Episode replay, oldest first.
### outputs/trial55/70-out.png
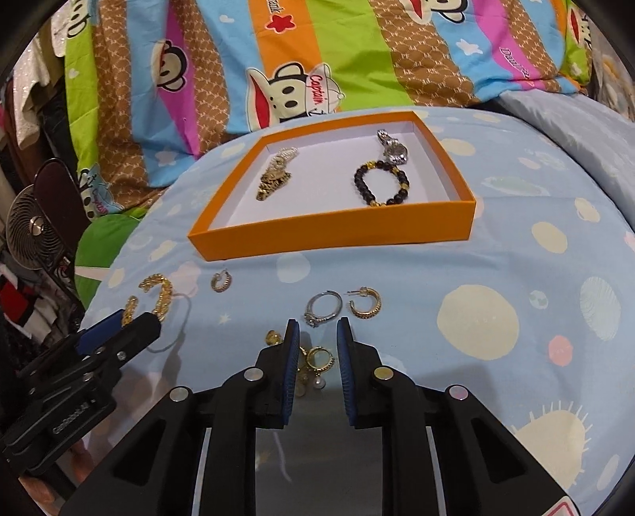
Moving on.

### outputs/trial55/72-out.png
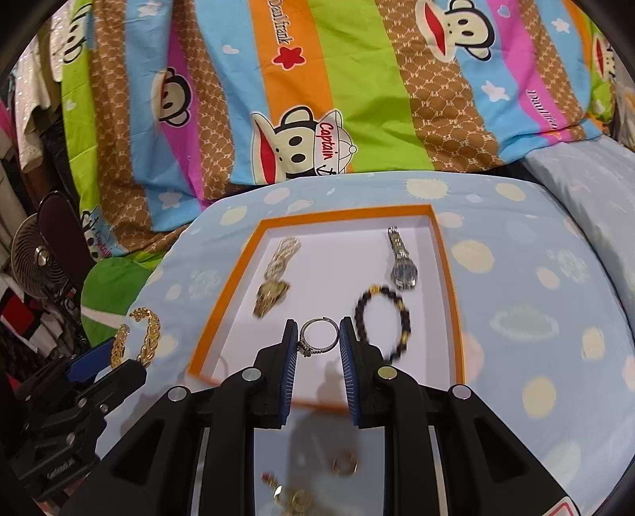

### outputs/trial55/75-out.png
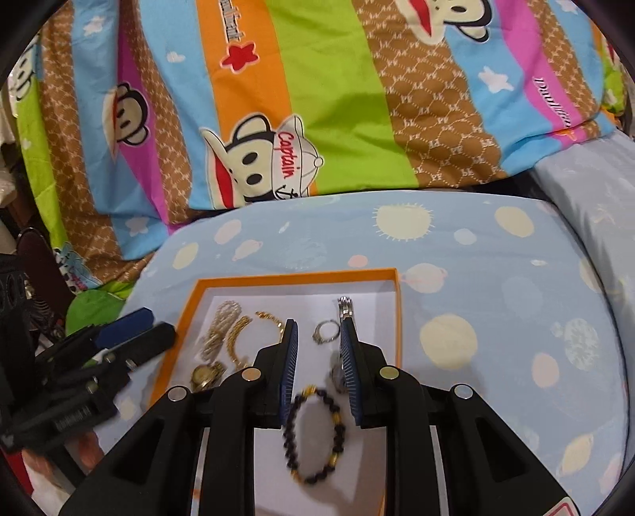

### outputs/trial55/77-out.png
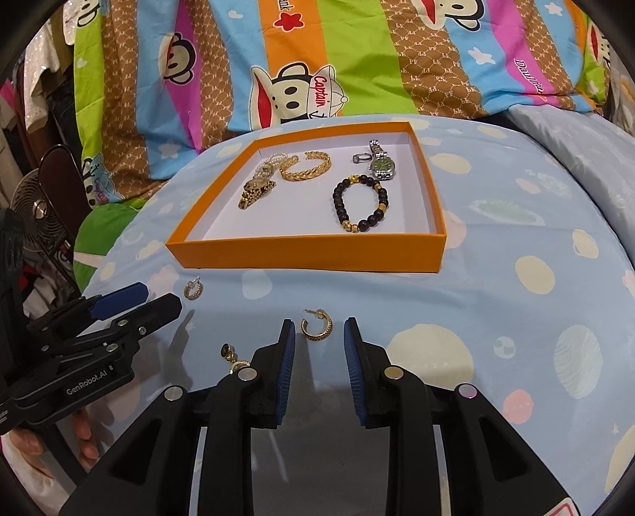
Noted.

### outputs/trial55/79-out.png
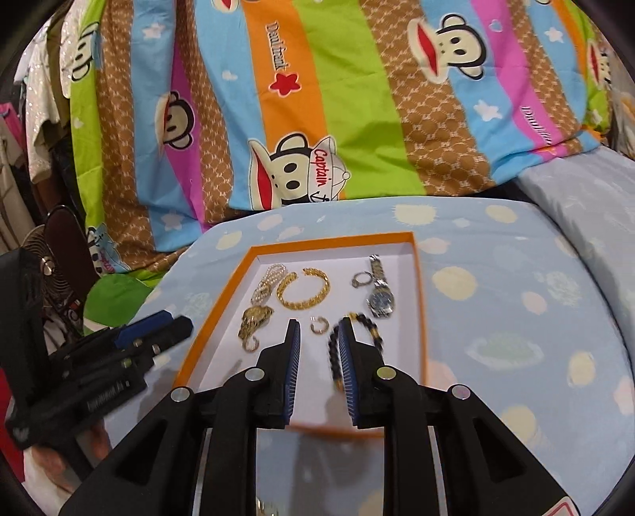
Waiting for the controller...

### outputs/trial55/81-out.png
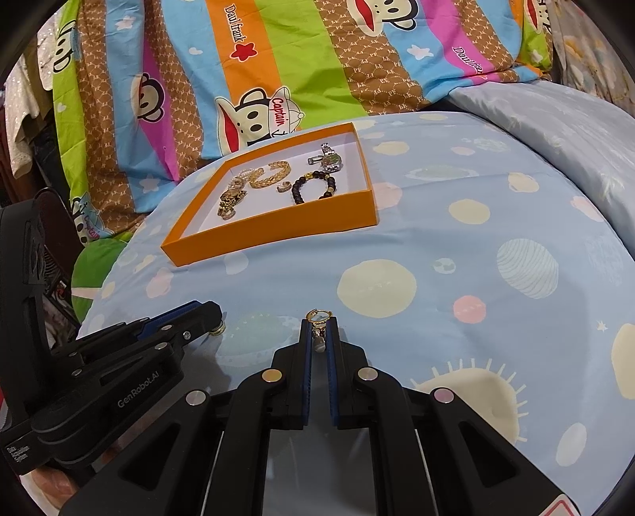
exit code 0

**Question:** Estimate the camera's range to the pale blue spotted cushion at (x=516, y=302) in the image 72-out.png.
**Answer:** 6.6 inches

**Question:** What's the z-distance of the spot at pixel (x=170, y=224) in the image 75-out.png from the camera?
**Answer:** 19.7 inches

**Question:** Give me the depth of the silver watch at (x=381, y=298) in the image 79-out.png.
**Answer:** 8.8 inches

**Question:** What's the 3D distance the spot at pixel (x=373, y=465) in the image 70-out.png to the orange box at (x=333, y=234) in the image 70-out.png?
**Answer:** 5.2 inches

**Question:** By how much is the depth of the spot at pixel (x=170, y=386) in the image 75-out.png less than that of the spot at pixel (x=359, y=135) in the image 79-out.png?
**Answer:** 9.4 inches

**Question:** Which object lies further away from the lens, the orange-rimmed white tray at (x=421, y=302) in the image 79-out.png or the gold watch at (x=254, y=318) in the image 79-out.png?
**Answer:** The gold watch

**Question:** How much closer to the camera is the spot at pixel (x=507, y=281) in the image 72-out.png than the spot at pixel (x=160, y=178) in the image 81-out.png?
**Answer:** 15.7 inches

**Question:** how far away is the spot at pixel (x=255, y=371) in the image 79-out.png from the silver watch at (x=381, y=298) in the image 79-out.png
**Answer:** 6.6 inches

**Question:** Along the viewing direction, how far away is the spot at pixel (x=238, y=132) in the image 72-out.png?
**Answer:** 18.3 inches

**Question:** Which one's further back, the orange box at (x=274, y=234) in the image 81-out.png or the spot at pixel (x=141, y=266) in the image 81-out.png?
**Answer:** The spot at pixel (x=141, y=266) in the image 81-out.png

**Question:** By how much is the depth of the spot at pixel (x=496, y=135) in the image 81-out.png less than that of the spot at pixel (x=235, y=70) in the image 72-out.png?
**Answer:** 5.1 inches

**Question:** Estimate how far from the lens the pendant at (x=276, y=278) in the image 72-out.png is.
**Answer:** 10.4 inches

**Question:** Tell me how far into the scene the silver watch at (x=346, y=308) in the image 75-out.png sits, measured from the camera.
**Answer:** 8.0 inches

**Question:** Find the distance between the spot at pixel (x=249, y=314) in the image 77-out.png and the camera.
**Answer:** 6.1 inches

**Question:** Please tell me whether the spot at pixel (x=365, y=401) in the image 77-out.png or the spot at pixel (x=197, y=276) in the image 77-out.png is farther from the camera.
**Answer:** The spot at pixel (x=197, y=276) in the image 77-out.png

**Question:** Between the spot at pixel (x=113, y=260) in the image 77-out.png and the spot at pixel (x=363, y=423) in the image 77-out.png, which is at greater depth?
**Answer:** The spot at pixel (x=113, y=260) in the image 77-out.png

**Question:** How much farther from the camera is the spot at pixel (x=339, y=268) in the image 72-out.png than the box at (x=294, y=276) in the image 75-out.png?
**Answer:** 1.4 inches

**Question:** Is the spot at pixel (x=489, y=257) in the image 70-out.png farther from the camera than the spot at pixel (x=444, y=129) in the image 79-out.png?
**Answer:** No

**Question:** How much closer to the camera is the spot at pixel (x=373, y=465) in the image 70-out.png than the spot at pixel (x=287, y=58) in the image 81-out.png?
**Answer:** 13.8 inches

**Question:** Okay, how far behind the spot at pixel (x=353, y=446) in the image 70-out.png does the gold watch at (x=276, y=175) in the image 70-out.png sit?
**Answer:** 6.0 inches

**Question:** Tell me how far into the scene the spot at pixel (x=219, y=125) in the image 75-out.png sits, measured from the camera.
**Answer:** 13.5 inches

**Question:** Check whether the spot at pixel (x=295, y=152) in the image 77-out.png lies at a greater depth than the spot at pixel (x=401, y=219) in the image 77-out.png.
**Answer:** Yes

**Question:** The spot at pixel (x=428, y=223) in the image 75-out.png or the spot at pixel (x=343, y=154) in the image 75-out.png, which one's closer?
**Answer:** The spot at pixel (x=428, y=223) in the image 75-out.png

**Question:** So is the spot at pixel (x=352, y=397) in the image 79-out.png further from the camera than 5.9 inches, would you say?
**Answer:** No

